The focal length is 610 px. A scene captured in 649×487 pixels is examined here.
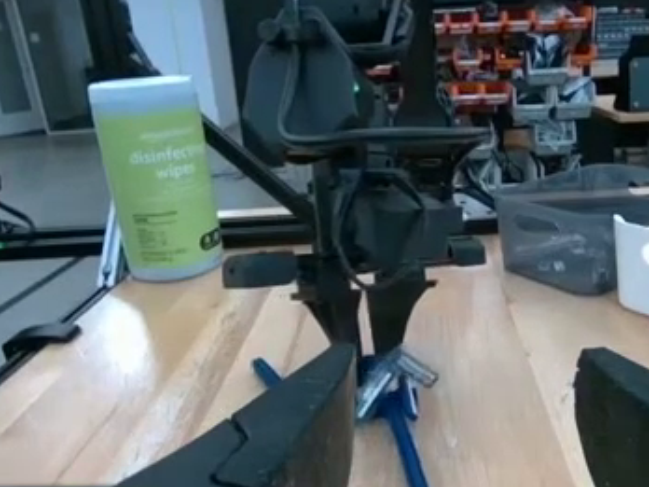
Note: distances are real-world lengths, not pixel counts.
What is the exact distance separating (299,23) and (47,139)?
5.639m

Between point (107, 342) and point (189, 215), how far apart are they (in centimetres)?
16.5

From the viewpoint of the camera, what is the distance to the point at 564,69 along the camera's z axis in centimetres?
226.0

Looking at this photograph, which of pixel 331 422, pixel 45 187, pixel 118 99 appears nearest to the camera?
pixel 331 422

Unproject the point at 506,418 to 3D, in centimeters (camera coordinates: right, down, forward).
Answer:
(12.0, 11.6, 38.5)

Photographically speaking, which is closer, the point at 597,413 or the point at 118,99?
the point at 597,413

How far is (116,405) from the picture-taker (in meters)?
0.459

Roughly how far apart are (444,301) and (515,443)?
8.61 inches

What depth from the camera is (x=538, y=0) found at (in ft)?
7.528

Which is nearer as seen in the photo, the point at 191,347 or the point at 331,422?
the point at 331,422

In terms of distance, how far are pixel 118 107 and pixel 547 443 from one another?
0.495 meters

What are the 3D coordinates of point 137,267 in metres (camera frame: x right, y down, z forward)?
(-0.200, 0.027, 0.686)

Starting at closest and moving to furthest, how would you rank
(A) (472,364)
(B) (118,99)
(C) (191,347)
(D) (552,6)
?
(A) (472,364) < (C) (191,347) < (B) (118,99) < (D) (552,6)

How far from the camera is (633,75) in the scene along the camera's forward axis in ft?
7.046

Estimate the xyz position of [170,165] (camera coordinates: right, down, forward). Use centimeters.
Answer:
(-15.5, -8.0, 64.7)

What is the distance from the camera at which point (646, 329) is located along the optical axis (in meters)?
0.468

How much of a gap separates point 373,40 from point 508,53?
2.189 m

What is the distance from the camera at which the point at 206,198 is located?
0.687m

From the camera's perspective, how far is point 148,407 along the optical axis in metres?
0.451

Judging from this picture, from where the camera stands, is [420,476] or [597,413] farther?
[420,476]

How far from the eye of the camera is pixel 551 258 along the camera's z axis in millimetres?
568

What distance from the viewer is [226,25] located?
4286 millimetres

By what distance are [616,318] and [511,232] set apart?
147mm
